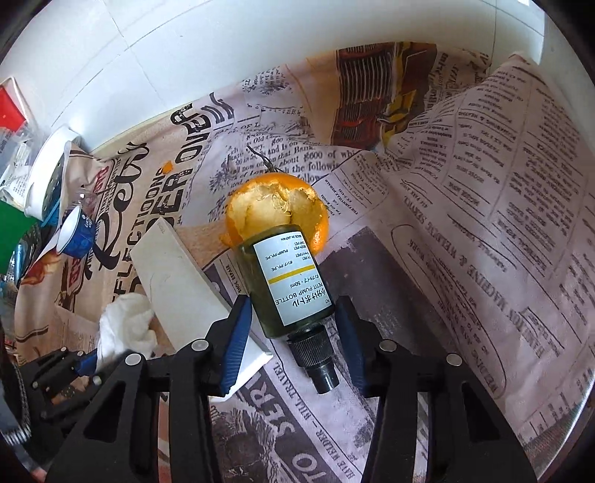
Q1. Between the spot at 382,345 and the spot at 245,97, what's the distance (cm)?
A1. 27.8

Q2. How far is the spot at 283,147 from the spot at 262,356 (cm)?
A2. 17.7

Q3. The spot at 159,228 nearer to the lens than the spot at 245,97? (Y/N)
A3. Y.

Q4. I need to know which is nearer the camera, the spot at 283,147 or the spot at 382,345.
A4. spot at 382,345

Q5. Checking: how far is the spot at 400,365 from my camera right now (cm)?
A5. 6.4

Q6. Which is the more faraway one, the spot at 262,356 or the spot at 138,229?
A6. spot at 138,229

